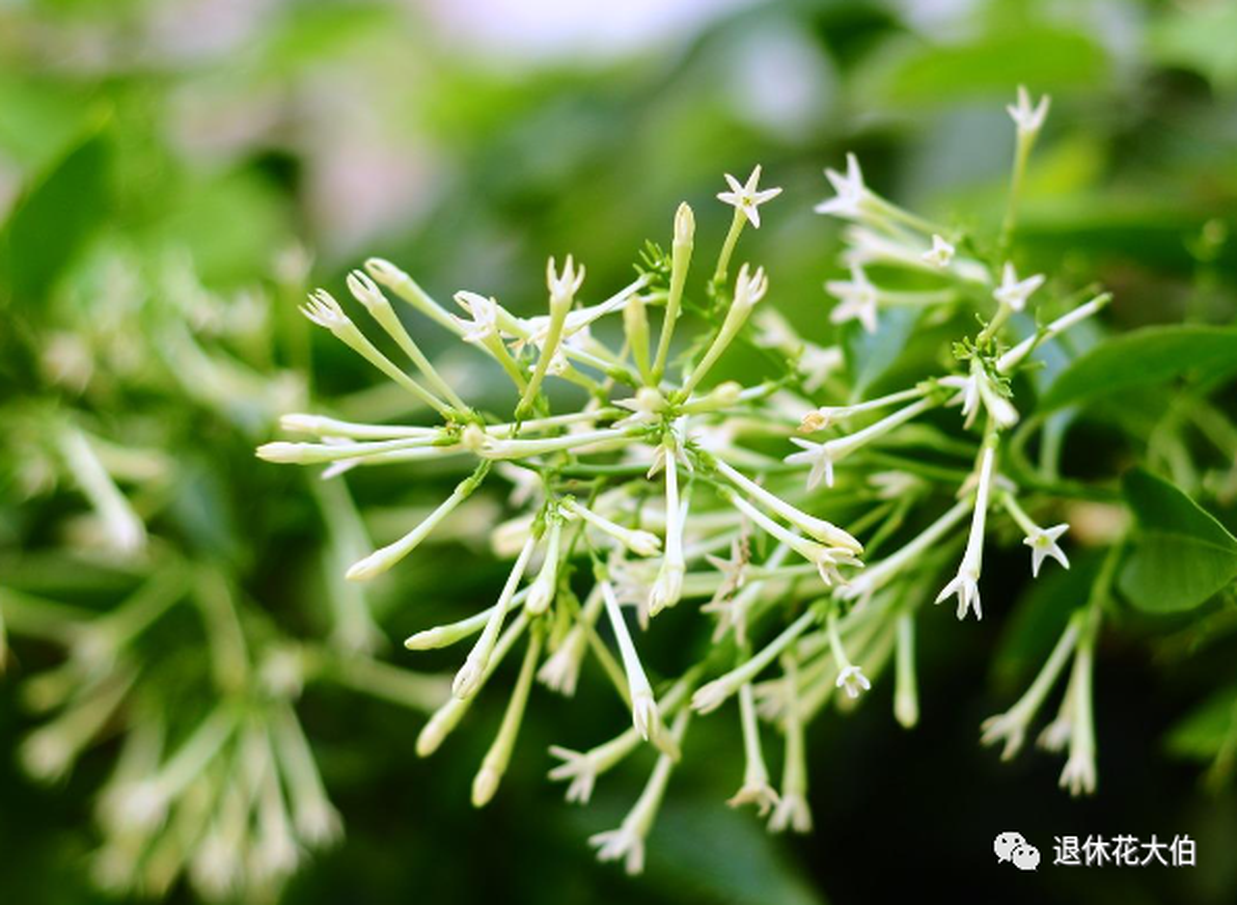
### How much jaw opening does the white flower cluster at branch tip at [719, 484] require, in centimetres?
~9.3 centimetres.

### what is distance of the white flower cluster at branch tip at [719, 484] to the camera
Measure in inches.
~7.9 inches.

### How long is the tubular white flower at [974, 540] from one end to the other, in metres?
~0.020 metres.

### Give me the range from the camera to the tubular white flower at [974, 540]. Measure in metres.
~0.196 metres.

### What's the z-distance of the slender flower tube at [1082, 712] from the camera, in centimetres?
~22.5 centimetres.

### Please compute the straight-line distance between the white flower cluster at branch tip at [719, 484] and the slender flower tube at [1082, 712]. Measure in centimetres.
~6.1 centimetres.

